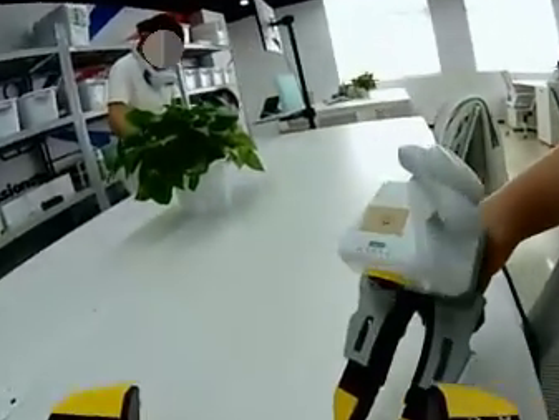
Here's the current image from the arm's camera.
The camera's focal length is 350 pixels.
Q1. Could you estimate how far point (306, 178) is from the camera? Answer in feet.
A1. That's 3.3 ft.

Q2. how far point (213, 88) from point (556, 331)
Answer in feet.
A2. 14.4 ft

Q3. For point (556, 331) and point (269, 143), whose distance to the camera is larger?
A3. Point (269, 143), it's more distant.

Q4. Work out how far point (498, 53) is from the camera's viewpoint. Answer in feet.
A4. Looks like 14.8 ft.

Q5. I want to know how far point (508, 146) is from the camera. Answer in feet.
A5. Point (508, 146) sits about 12.3 ft away.

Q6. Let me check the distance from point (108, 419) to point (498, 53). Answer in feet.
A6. They're about 20.7 ft apart.

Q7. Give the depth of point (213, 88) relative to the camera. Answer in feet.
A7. It's roughly 13.7 ft from the lens.

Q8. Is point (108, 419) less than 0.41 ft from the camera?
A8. yes

